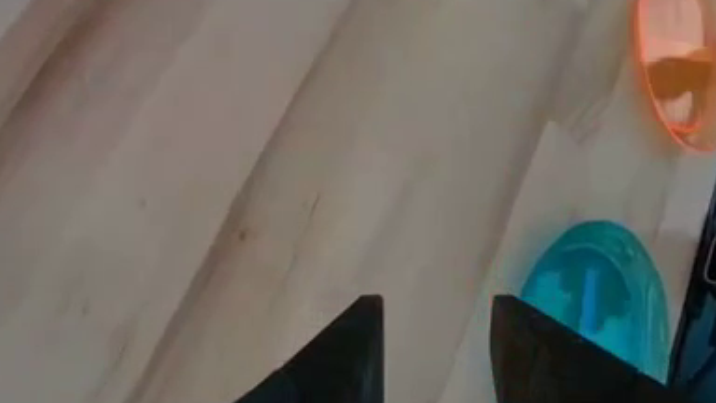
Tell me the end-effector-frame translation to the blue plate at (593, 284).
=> 0.114m right, 0.107m down, 0.242m forward.
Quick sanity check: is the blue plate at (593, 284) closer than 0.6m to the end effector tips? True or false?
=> True.
